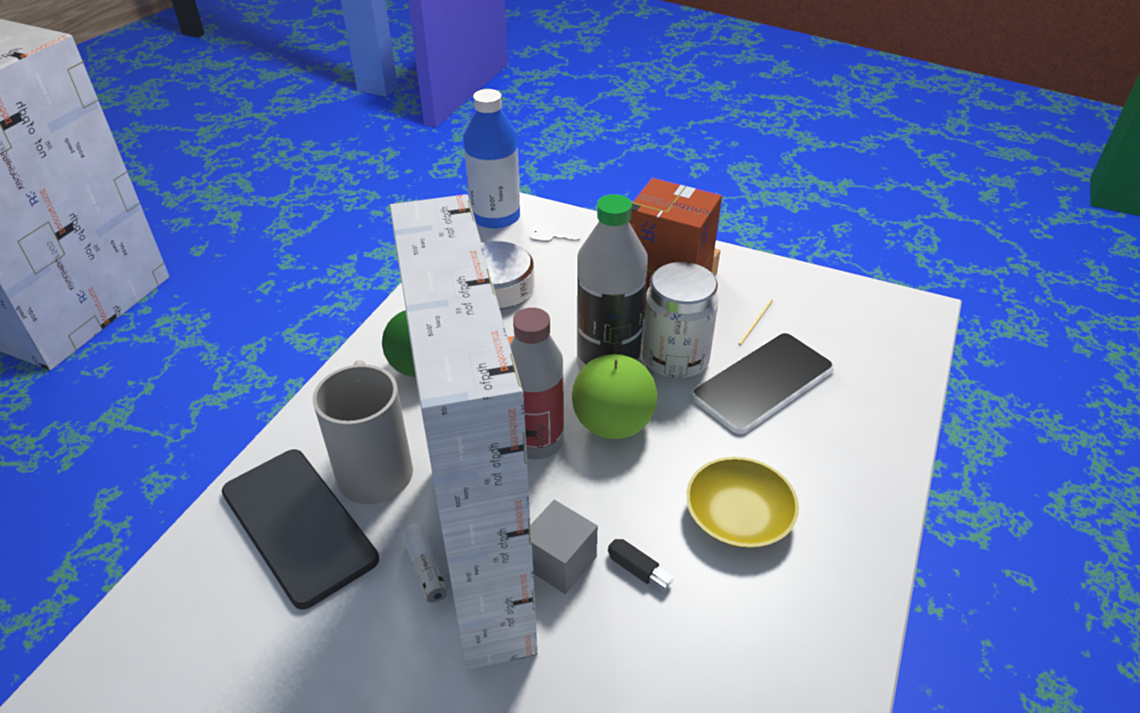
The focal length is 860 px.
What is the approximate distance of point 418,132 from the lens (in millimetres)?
2614

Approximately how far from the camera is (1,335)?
1834 millimetres

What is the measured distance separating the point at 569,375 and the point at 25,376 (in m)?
1.534

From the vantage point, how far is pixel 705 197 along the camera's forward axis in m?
0.840

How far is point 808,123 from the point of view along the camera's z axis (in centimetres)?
265.0

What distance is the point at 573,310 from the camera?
91.6 cm

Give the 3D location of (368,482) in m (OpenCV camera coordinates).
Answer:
(-0.167, 0.105, 0.709)

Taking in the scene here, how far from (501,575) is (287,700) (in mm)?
195

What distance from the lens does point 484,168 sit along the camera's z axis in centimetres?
97.3

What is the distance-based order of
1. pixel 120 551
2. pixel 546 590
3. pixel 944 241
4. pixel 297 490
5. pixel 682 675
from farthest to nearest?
pixel 944 241 → pixel 120 551 → pixel 297 490 → pixel 546 590 → pixel 682 675

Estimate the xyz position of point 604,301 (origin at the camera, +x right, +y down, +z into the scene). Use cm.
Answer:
(3.1, -4.9, 76.7)

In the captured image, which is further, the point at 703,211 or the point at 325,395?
the point at 703,211

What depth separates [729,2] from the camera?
10.618 feet

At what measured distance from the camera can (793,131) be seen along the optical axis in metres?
2.613

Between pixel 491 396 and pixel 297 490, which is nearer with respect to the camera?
pixel 491 396

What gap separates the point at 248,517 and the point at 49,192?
1.366 metres

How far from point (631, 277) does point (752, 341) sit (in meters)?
0.191
